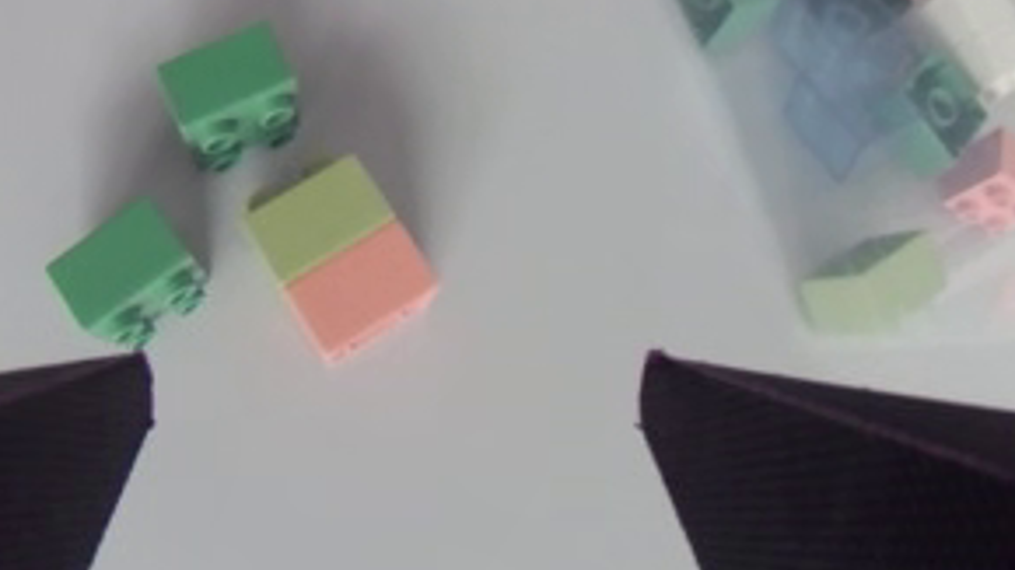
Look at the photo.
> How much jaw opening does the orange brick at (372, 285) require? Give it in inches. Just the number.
0.8
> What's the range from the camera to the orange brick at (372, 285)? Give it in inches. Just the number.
7.0
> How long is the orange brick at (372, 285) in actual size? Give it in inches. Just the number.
1.2
